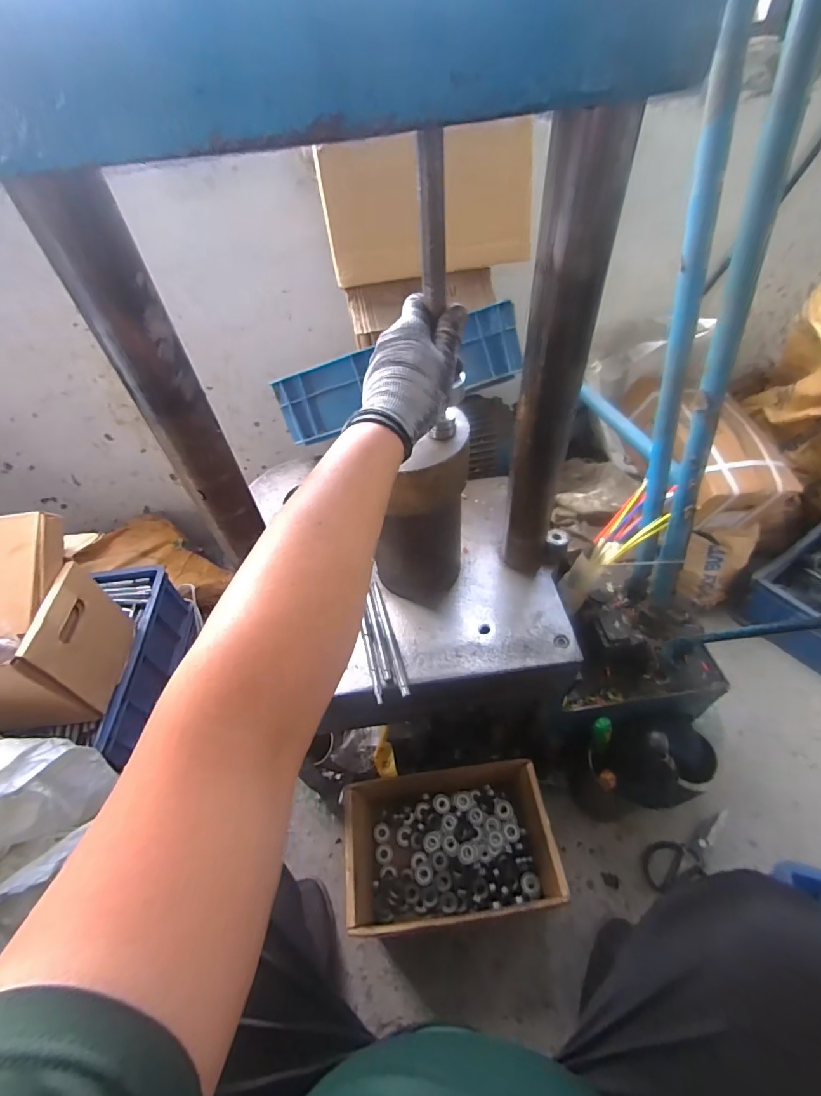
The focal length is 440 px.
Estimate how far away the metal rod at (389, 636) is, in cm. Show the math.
Edge pixels: (371, 580), (407, 696)
Real span ≈ 16.9 cm
Span in the image = √((407 - 371)² + (696 - 580)²) = 121 px
Distance from the camera = focal length · real span / span in the image = 440 · 16.9 / 121 = 61.5 cm
